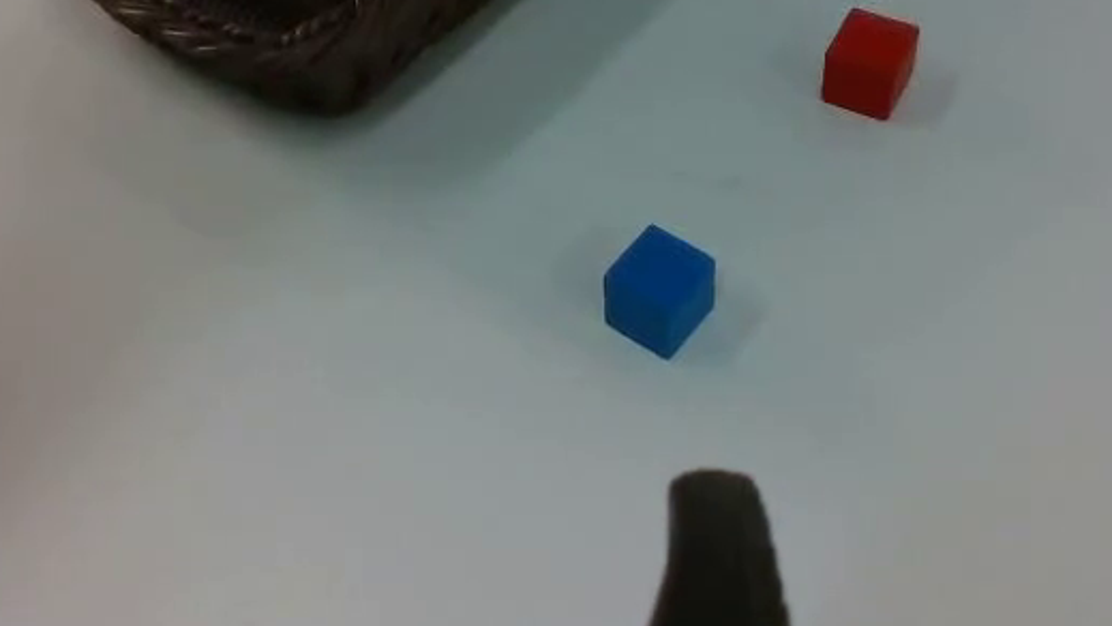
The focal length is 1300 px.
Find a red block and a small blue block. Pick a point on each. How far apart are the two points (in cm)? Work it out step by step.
Red block: at (873, 54), depth ≈ 52.2 cm
Small blue block: at (663, 279), depth ≈ 45.1 cm
Difference across the image ≈ 12.4 cm
Depth difference = 52.2 - 45.1 = 7.1 cm
Total distance = √(difference across the image² + depth difference²) = √(12.4² + 7.1²) = 14.3 cm
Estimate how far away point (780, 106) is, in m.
0.55
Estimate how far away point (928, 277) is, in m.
0.48
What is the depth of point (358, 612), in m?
0.41
